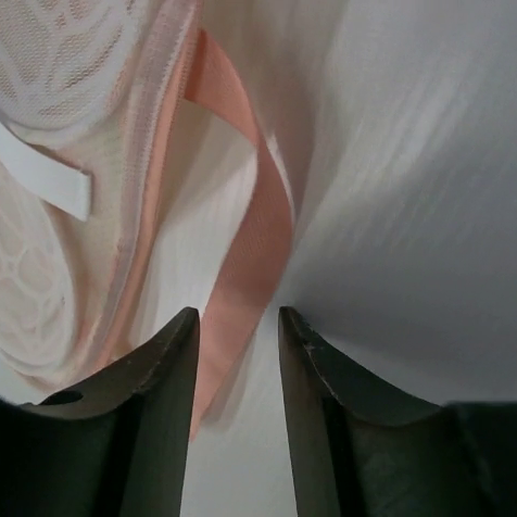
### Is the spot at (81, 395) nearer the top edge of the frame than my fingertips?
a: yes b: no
b

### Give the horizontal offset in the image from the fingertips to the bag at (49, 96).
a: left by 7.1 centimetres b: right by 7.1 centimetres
a

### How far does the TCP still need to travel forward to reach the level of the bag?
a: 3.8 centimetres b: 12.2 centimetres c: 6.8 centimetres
c

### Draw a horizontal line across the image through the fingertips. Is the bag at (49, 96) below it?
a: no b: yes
a

